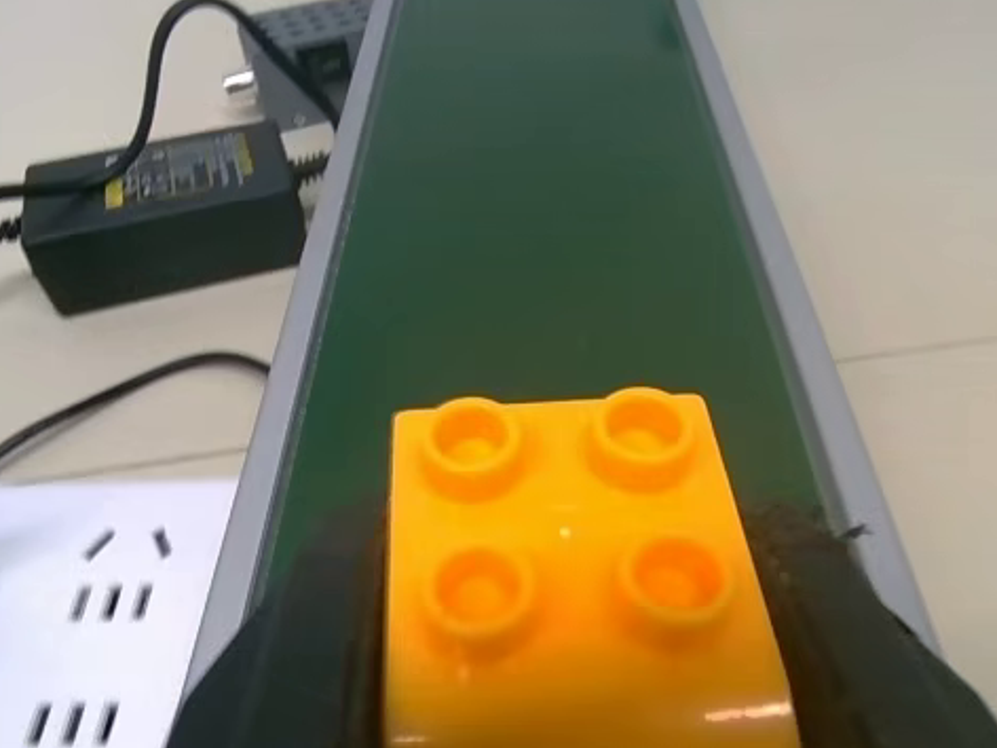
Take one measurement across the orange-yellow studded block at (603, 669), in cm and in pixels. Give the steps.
True size ~ 3.2 cm
Endpoints: (380, 677), (782, 664)
Size in pixels = sqrt((782 - 380)**2 + (677 - 664)**2) = 402 px
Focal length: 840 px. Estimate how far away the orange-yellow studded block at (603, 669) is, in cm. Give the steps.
Depth = focal length * true size / size in pixels = 840 * 3.2 / 402 = 6.7 cm
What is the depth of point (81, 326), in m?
0.30
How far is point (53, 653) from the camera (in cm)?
18.3
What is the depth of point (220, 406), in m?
0.27
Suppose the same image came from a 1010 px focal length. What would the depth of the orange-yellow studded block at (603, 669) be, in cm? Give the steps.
Depth = focal length * true size / size in pixels = 1010 * 3.2 / 402 = 8.0 cm
